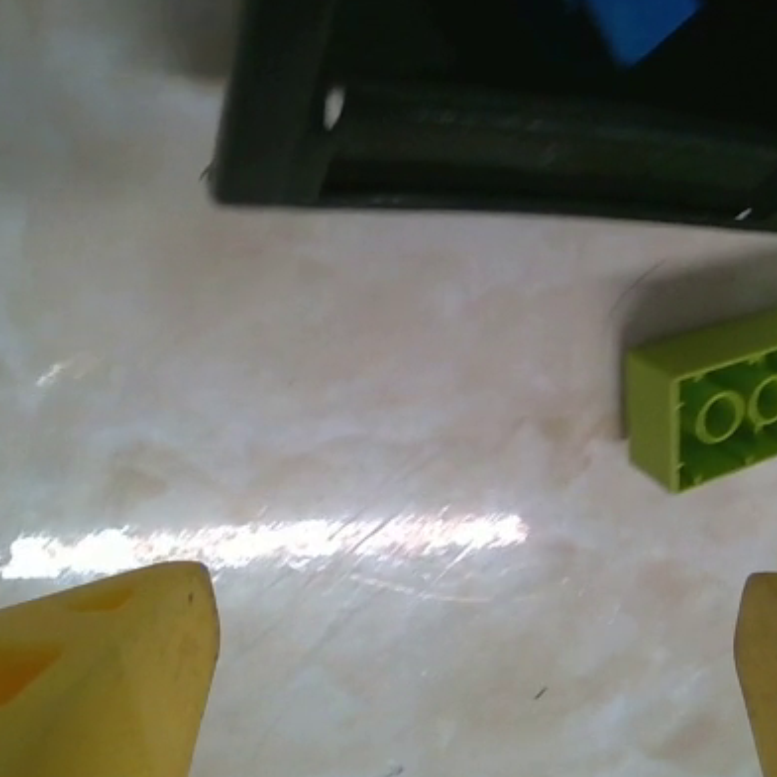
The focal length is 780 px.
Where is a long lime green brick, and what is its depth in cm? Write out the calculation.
Pixel: (730, 395)
Edge pixels: (732, 322), (771, 457)
Apparent size = sqrt((771 - 732)**2 + (457 - 322)**2) = 141 px
Actual size ~ 3.6 cm
Depth = focal length * actual size / apparent size = 780 * 3.6 / 141 = 19.9 cm
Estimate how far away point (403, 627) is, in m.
0.193
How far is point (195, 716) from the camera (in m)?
0.089
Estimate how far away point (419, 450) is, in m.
0.180
